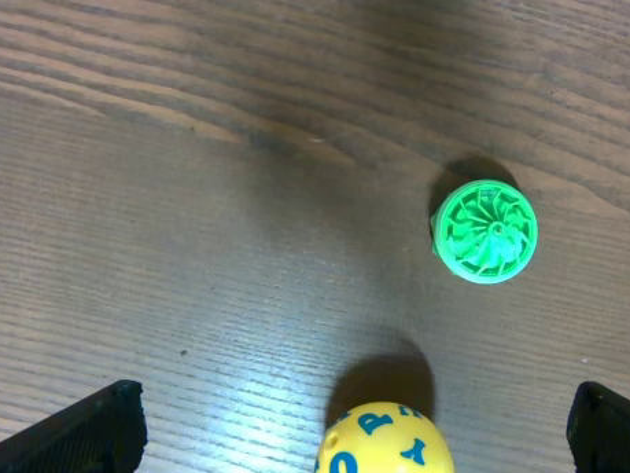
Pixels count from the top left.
**To push the green round toy toward the yellow ball, should I put my hand on the left or right side of the green round toy, as seen from the camera?**
right

**If the yellow ball and the green round toy swapped places, on which side of the green round toy would the yellow ball then be in the image, left or right?**
right

